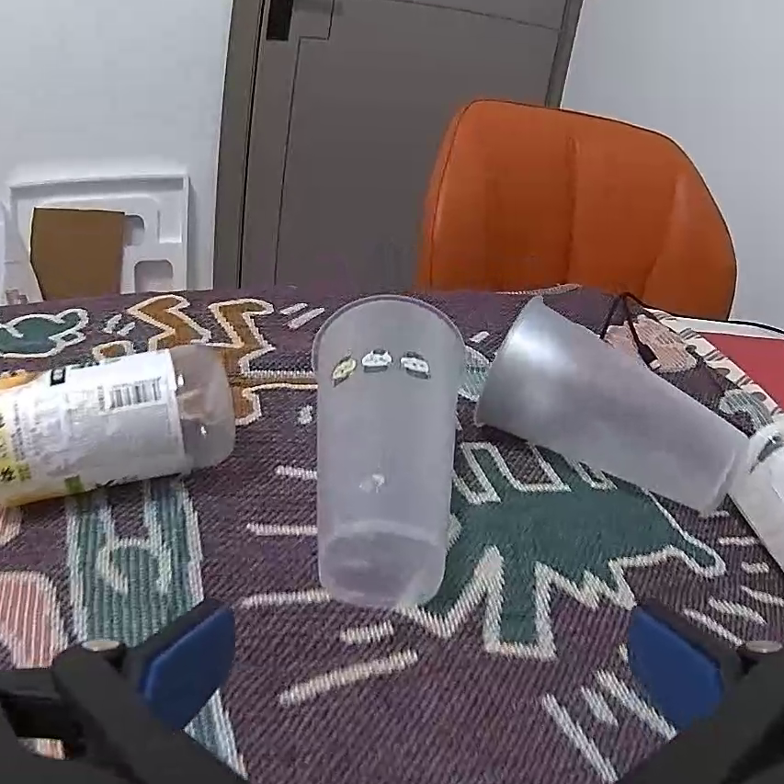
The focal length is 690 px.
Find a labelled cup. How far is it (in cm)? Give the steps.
Pixel: (387, 357)
Opposite edges: (317, 451), (453, 451)
Size in pixels = 453 - 317 = 136 px
Physical size ~ 6.2 cm
Distance from the camera = focal length * physical size / size in pixels = 690 * 6.2 / 136 = 31.5 cm
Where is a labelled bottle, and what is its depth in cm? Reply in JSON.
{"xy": [65, 431], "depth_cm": 28.0}
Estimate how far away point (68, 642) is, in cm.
24.7
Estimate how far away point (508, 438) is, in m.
0.425
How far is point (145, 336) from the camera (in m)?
0.452
